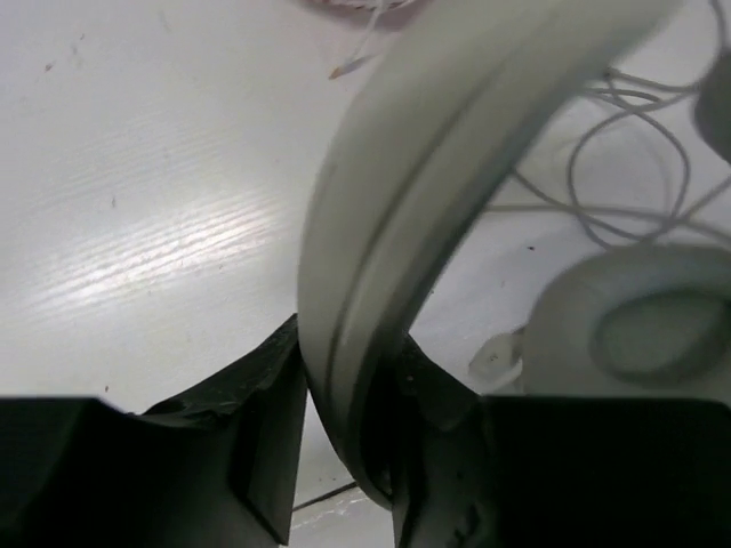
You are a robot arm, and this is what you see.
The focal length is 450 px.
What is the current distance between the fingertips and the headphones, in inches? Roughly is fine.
Approximately 2 inches.
